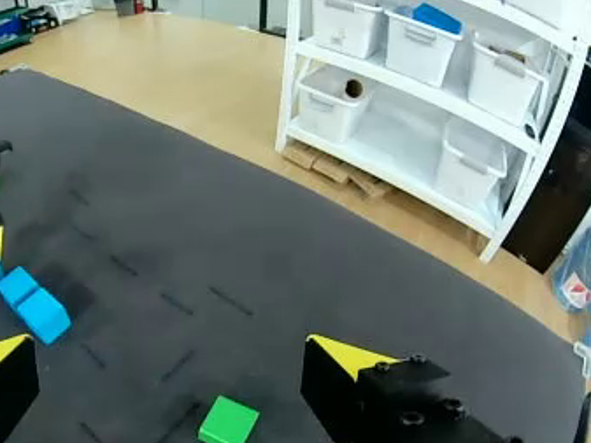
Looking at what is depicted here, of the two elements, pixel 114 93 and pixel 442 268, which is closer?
pixel 442 268

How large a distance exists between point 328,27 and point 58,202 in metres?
1.279

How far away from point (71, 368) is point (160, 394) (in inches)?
3.00

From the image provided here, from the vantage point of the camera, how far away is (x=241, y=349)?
0.936 ft

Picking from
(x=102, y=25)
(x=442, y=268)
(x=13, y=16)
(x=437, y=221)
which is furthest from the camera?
(x=102, y=25)

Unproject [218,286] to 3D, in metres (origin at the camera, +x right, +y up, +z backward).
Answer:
(-0.068, -0.059, -0.326)

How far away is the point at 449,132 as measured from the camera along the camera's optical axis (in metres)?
1.466

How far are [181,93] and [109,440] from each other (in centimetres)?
217.9

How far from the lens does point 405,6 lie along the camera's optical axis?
1.426 meters

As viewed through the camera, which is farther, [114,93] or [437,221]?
[114,93]

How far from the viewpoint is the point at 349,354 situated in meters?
0.099

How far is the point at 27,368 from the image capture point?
0.258 feet

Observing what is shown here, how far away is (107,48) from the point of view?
255.1 centimetres

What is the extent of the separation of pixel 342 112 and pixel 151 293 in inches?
53.09

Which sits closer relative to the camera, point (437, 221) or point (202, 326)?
point (202, 326)

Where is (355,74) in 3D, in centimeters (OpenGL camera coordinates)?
(29.3, 63.3, -154.1)

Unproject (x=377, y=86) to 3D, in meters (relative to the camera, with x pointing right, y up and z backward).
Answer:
(0.466, 0.687, -1.837)

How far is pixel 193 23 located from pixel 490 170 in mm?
3103

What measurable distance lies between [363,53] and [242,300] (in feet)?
4.168

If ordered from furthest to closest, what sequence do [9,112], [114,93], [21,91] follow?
[114,93] → [21,91] → [9,112]

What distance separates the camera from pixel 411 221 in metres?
1.566

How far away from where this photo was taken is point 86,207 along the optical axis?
36.2 centimetres

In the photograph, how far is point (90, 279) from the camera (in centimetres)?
30.0
